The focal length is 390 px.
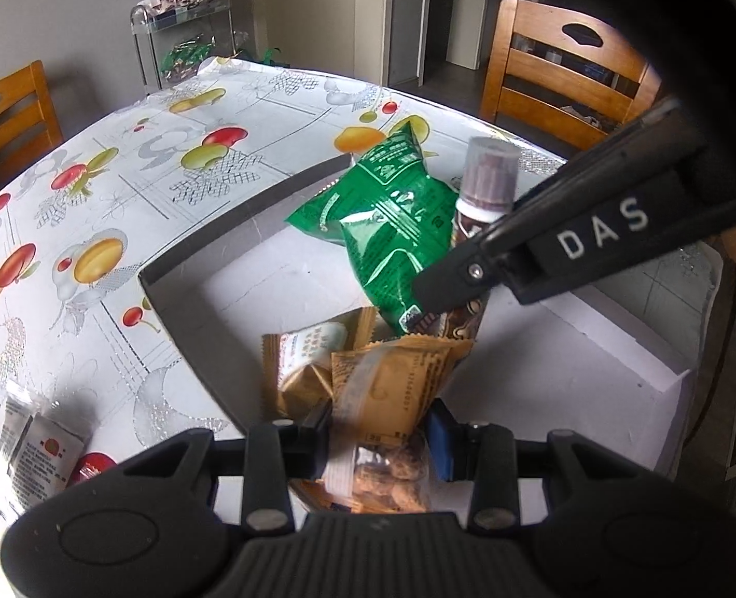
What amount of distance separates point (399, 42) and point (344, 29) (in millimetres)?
393

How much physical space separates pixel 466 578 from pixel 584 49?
0.995m

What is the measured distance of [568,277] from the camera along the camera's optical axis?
2.94 inches

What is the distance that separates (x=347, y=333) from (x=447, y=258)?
66 mm

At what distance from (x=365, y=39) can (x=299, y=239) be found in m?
2.358

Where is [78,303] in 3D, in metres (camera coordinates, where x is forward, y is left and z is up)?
(0.247, 0.236, -0.001)

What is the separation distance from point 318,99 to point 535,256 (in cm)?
43.8

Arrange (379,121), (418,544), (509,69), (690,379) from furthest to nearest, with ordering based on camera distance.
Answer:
(509,69), (379,121), (690,379), (418,544)

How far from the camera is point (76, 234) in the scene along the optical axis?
0.301 meters

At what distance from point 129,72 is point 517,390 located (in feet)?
5.161

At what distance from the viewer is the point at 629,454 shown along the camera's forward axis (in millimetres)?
172

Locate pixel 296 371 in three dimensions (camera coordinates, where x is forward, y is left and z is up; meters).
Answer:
(0.169, 0.032, -0.033)

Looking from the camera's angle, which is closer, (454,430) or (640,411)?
(454,430)

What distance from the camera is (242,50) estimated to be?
1234 mm

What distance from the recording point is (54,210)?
1.084ft

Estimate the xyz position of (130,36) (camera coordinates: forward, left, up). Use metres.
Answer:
(0.939, 0.862, 0.958)

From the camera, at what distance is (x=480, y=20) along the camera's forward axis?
2534 millimetres

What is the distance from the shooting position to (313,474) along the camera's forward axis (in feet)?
0.341

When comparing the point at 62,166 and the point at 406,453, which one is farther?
the point at 62,166

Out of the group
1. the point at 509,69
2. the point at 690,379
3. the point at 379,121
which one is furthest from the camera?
the point at 509,69

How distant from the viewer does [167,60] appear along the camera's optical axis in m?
1.054

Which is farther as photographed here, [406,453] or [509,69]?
[509,69]

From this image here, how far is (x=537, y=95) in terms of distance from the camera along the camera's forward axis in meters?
0.842
